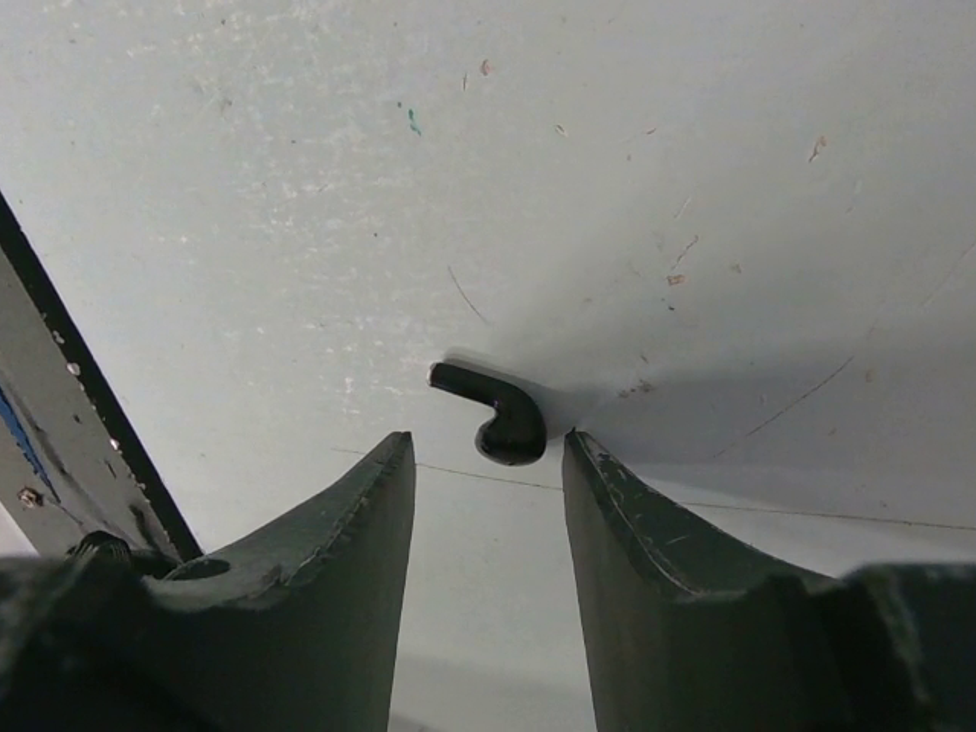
The black earbud at (511,435) appears at a camera distance of fifteen centimetres.
